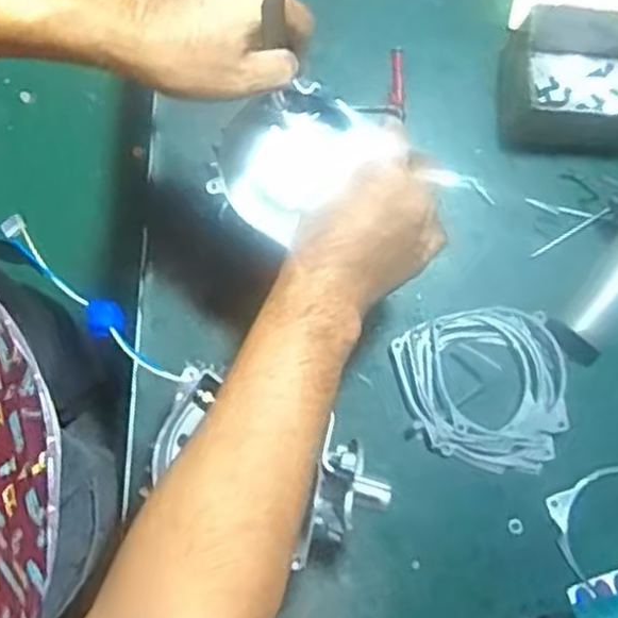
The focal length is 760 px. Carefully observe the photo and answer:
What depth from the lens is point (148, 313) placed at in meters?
0.728

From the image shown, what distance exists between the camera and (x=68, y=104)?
147.7 centimetres

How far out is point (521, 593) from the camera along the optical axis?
2.378 feet

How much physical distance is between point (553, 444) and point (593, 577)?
4.48 inches

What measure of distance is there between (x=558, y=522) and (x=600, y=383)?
12.9cm

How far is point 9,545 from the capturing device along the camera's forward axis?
1.182 ft

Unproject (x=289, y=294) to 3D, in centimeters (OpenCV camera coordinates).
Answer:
(-1.3, -1.2, 46.1)

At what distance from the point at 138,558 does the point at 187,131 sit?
0.459m

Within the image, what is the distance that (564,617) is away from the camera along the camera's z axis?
27.24 inches

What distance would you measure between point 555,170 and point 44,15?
0.547m

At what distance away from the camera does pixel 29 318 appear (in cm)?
102.7

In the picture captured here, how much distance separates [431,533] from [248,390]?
355 millimetres

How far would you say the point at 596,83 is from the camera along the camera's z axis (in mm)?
759

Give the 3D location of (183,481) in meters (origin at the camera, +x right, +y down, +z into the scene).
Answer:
(-0.065, 0.084, 0.400)

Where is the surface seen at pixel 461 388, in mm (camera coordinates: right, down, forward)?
(136, 67, 723)

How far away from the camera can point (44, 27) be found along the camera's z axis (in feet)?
1.166

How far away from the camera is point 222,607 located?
0.357 meters
